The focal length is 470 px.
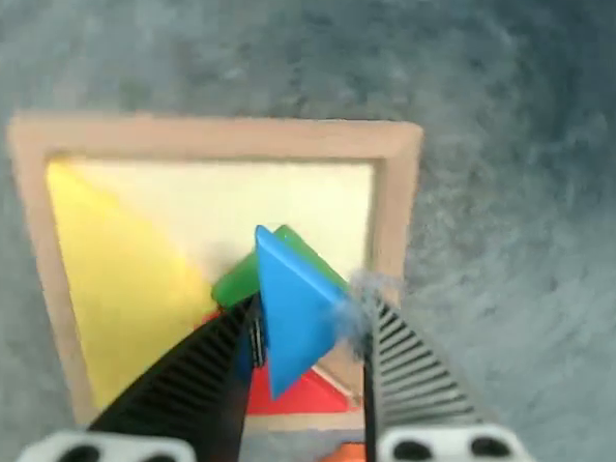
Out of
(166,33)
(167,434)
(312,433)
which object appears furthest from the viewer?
(312,433)

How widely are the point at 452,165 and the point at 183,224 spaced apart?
9.3cm

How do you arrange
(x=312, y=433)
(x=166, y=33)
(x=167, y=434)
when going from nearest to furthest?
(x=167, y=434)
(x=166, y=33)
(x=312, y=433)

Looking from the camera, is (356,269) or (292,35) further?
(356,269)

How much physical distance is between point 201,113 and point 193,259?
1.99 inches

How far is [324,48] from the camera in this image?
0.454 feet

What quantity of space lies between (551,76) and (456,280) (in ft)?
0.246

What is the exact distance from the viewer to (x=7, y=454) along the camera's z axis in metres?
0.219

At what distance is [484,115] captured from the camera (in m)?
0.147

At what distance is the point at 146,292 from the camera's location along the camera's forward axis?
16.6 cm

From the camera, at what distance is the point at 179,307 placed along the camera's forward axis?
6.63 inches

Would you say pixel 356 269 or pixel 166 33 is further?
pixel 356 269

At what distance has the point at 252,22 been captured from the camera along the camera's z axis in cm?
13.5

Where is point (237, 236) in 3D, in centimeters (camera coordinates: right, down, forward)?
(-2.5, 0.2, 16.2)

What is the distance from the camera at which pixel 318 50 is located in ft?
0.455

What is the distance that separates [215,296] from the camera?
164 millimetres

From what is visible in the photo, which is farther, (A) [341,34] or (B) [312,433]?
(B) [312,433]

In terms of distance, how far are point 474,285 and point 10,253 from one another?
0.561 ft

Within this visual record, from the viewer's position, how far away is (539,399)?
201 mm

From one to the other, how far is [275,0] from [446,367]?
107mm

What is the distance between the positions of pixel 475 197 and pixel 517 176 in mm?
14

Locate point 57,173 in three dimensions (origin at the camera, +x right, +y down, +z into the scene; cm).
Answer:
(-8.0, -1.8, 14.8)

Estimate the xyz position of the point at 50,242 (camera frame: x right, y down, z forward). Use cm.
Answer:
(-8.8, 0.4, 15.8)
